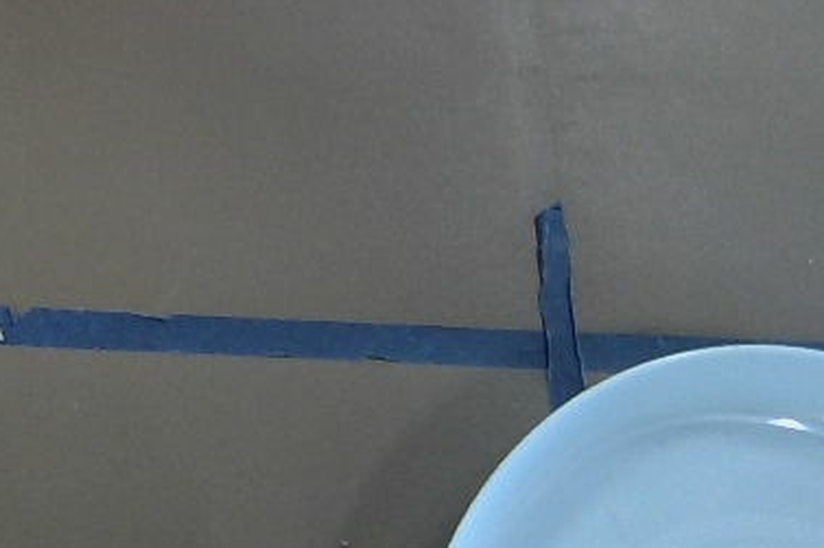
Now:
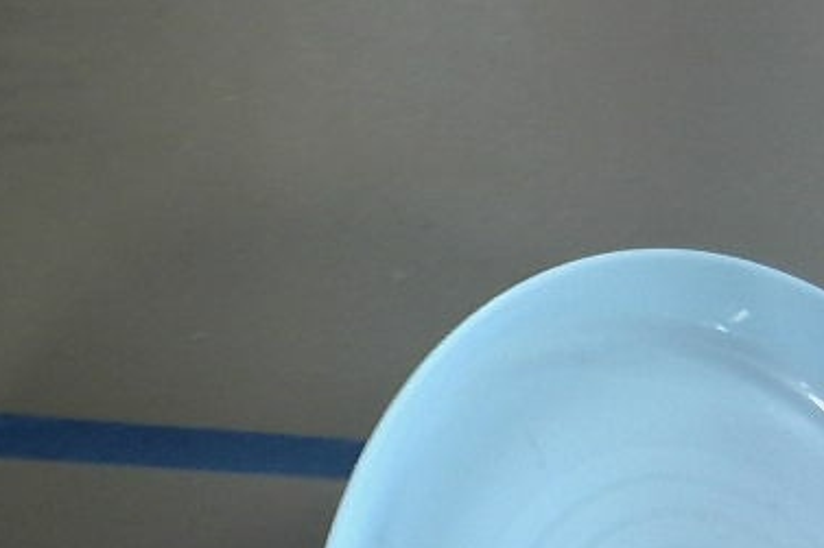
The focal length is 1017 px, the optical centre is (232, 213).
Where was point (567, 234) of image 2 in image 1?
out of view
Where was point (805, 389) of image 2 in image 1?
out of view
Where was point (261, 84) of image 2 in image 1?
[789, 27]
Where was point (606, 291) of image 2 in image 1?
out of view
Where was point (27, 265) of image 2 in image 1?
[641, 204]
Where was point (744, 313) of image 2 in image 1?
out of view
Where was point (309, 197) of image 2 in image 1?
out of view
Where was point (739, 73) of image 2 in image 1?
out of view
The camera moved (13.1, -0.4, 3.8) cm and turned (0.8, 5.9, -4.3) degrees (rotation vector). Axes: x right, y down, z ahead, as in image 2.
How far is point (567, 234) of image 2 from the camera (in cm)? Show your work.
Match in image 1: out of view, so can't triangulate
Depth by eye ~ 29.1 cm
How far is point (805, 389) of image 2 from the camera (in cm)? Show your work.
Match in image 1: out of view, so can't triangulate
Depth by eye ~ 22.0 cm
